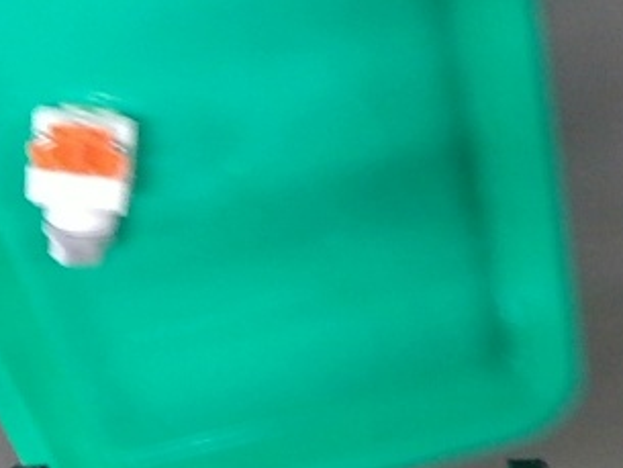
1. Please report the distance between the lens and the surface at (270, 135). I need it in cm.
Its depth is about 34.6 cm.
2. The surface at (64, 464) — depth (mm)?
Depth: 384 mm.
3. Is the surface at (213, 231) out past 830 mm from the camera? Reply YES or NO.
NO
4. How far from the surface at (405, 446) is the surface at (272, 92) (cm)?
Estimated: 18.3 cm.
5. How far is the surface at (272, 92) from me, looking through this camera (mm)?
I'd say 338 mm.
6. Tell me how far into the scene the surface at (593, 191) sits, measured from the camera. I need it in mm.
Around 367 mm.
